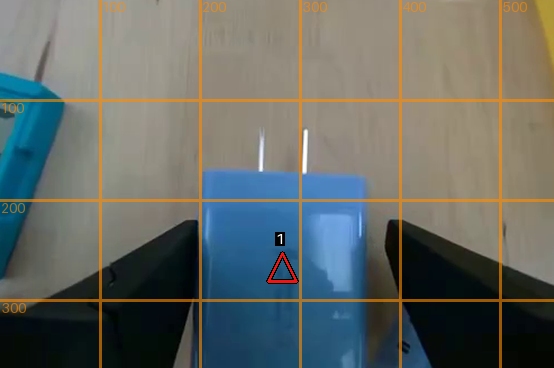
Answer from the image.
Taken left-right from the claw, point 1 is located 0.006 m left.
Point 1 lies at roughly 0.092 m from the camera.
